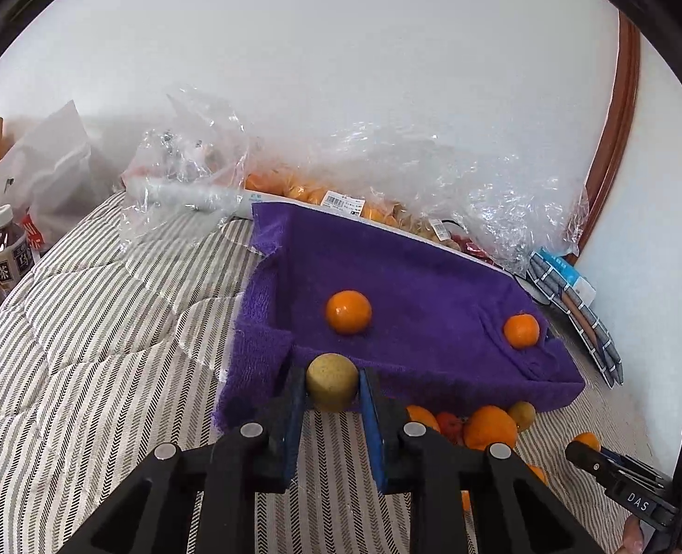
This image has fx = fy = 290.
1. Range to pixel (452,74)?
15.1 inches
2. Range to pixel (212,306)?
7.7 inches
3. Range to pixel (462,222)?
16.1 inches
